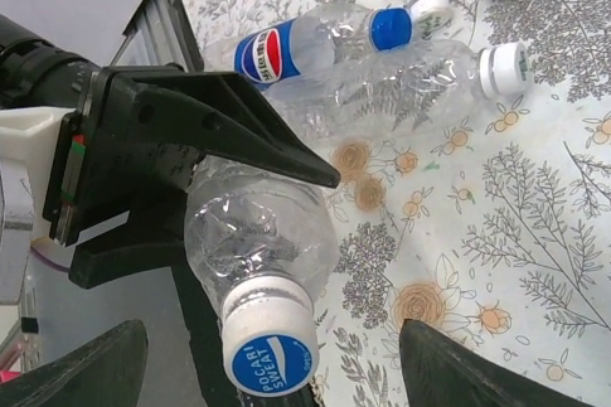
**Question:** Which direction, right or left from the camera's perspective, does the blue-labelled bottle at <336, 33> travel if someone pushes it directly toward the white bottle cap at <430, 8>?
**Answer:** Right.

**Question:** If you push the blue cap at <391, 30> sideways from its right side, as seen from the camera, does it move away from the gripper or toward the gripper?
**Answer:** Toward the gripper.

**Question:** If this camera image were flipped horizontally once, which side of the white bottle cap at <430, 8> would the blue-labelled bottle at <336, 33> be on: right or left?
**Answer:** Right.

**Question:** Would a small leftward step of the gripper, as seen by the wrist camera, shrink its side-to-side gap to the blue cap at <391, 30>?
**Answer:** No.

